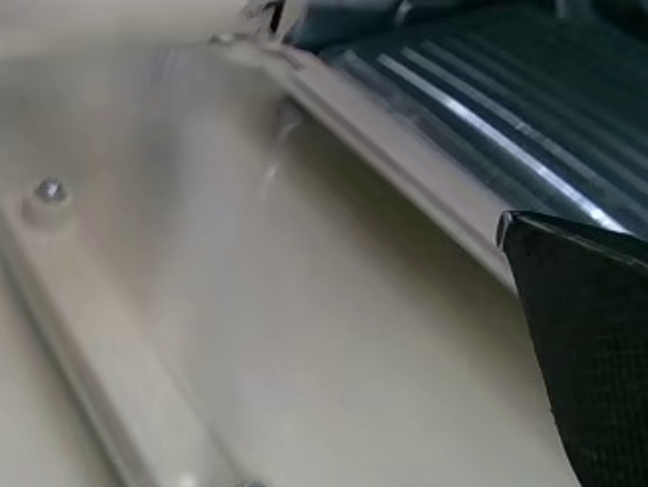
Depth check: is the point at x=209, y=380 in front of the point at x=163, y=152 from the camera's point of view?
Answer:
yes
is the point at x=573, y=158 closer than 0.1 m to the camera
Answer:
no
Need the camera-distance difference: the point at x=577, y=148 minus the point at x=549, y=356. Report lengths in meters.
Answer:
0.231
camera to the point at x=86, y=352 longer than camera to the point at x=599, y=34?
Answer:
no
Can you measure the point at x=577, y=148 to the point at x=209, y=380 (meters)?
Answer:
0.186
